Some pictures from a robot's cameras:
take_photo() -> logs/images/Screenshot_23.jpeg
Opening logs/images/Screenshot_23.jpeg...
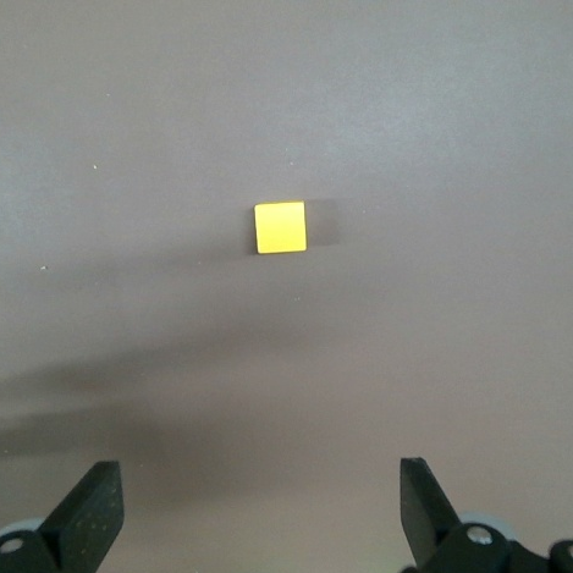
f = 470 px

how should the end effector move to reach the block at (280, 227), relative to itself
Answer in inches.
Approximately 0.0 in to the right, 3.6 in up and 13.8 in forward.
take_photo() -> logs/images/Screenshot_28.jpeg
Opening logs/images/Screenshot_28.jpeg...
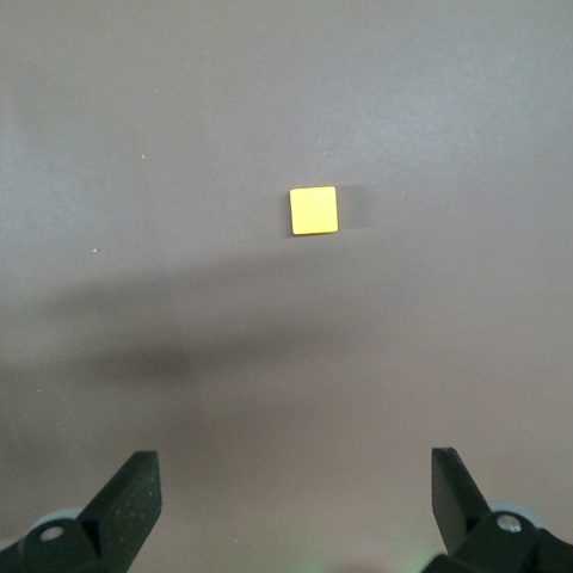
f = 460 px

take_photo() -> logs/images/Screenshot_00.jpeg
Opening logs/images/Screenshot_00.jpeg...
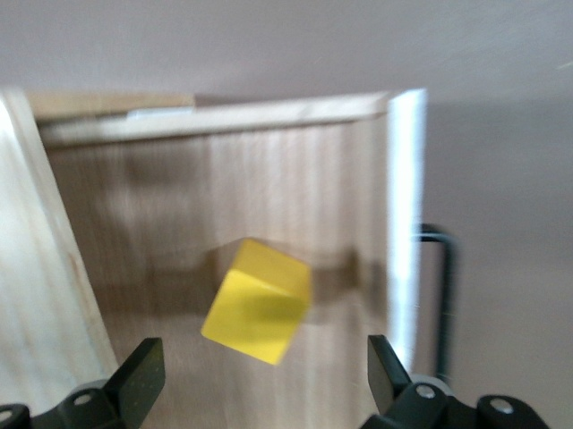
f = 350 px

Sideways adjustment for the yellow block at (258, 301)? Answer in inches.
Something like 0.2 in to the left.
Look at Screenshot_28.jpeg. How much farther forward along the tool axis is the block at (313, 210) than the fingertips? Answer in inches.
Around 15.1 in to go.
